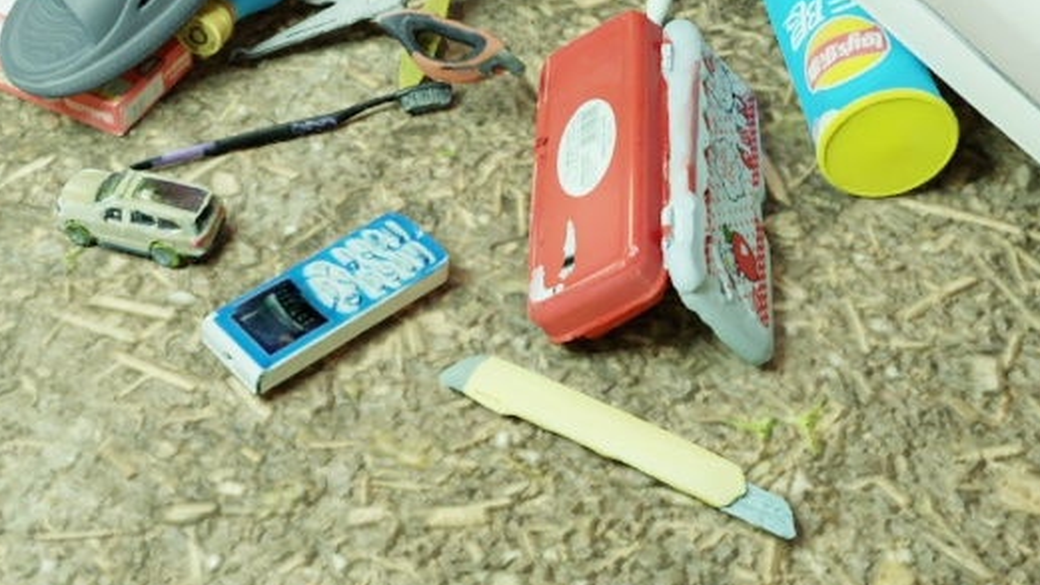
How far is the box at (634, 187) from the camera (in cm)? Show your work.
Edges: (630, 11), (630, 320)
Real size across the line of sight ≈ 15.9 cm
Size in pixels = 320 − 11 = 309 px
Focal length ≈ 1830 px
Depth = focal length × real size ÷ size in pixels = 1830 × 15.9 ÷ 309 = 94.2 cm
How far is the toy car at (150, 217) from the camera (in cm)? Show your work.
Edges: (59, 194), (219, 231)
Real size across the line of sight ≈ 8.7 cm
Size in pixels = √((219 − 59)² + (231 − 194)²) = 164 px
Depth = focal length × real size ÷ size in pixels = 1830 × 8.7 ÷ 164 = 97.1 cm
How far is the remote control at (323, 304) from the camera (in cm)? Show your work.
Edges: (222, 362), (431, 234)
Real size across the line of sight ≈ 12.2 cm
Size in pixels = √((431 − 222)² + (362 − 234)²) = 245 px
Depth = focal length × real size ÷ size in pixels = 1830 × 12.2 ÷ 245 = 91.1 cm
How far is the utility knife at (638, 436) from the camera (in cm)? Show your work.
Edges: (452, 364), (793, 515)
Real size across the line of sight ≈ 17.1 cm
Size in pixels = √((793 − 452)² + (515 − 364)²) = 373 px
Depth = focal length × real size ÷ size in pixels = 1830 × 17.1 ÷ 373 = 83.9 cm
